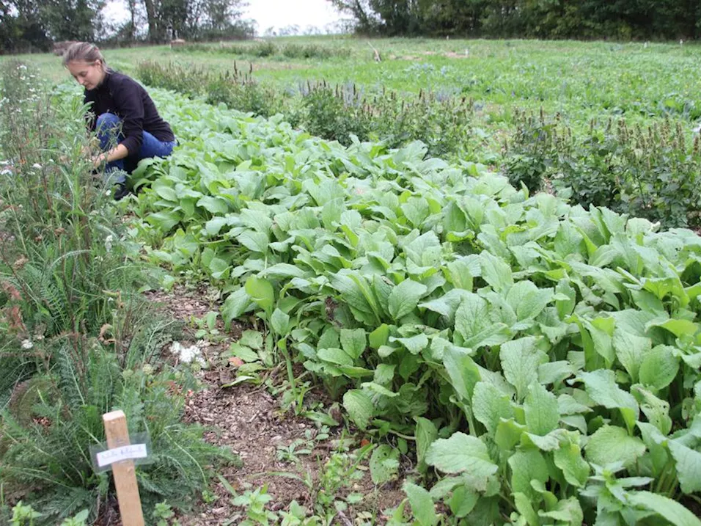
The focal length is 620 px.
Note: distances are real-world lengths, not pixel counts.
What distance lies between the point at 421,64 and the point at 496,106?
7.05 metres

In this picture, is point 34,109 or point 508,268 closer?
point 508,268

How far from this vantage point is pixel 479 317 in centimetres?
237

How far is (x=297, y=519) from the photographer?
203 centimetres

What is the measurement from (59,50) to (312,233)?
314 inches

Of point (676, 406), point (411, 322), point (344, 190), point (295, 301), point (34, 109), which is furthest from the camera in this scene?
point (34, 109)

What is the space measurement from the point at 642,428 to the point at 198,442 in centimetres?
145

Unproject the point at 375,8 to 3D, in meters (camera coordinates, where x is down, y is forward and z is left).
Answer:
(-16.12, 39.53, -1.61)

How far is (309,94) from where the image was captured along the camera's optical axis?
7408 millimetres

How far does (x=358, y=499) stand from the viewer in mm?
2110

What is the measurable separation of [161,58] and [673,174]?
22031 millimetres

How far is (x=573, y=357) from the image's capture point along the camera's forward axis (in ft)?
7.52

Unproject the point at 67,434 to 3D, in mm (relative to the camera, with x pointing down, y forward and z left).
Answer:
(538, 1995, 885)

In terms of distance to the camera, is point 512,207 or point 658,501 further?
point 512,207

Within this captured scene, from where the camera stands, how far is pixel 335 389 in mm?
2663

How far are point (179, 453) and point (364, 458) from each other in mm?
681

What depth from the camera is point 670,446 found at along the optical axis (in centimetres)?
163

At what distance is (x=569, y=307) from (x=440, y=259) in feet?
2.07

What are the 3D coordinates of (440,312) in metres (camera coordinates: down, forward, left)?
(0.19, 2.45, -0.35)

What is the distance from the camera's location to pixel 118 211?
12.6 feet

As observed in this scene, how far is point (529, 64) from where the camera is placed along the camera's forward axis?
1459cm

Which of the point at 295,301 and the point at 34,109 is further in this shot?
the point at 34,109

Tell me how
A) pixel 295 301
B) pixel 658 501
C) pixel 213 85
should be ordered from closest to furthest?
pixel 658 501 → pixel 295 301 → pixel 213 85
